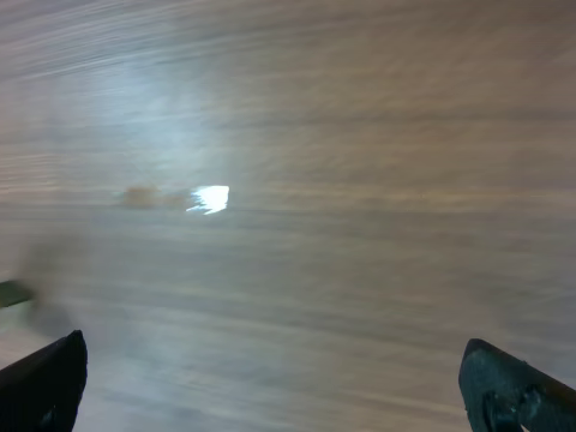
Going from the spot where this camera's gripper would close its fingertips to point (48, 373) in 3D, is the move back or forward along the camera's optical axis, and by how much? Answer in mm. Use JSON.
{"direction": "back", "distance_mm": 17}

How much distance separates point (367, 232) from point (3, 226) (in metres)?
0.318

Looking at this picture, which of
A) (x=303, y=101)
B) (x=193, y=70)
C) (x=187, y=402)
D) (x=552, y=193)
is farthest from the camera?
(x=187, y=402)

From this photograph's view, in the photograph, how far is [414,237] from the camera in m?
0.234

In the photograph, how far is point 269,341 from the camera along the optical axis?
268mm

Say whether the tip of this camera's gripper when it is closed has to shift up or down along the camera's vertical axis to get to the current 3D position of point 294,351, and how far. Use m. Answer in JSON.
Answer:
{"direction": "down", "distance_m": 0.057}

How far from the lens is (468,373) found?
0.305 feet

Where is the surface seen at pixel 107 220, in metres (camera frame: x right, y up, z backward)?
(-0.142, -0.003, -0.300)

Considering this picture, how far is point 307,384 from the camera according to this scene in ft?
0.863

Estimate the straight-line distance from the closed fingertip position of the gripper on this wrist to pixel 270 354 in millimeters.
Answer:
185

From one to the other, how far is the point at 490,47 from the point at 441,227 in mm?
101

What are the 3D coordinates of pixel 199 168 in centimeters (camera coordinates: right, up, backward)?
(-6.2, 3.3, -27.1)

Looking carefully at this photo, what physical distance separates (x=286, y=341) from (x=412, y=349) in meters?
0.081

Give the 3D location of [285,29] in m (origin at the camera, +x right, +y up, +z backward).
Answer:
(-0.002, 0.118, -0.245)

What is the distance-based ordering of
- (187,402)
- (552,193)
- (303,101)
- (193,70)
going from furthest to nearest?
(187,402)
(193,70)
(303,101)
(552,193)

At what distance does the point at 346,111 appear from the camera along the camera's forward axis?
23.8 centimetres

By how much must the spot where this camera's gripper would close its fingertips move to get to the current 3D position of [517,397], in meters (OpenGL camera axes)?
(0.047, 0.000, 0.020)

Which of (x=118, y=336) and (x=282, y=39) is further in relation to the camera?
(x=118, y=336)

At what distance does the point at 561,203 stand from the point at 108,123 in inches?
11.82

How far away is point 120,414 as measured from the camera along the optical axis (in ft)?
1.034

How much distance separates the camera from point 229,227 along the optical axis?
0.883 feet

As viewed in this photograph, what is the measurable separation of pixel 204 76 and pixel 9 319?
0.263m

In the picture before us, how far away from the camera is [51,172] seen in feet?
1.027

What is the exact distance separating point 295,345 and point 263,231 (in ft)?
0.262

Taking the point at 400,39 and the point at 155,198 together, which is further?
the point at 155,198

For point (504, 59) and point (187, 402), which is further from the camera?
point (187, 402)

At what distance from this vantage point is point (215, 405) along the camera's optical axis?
28.7cm
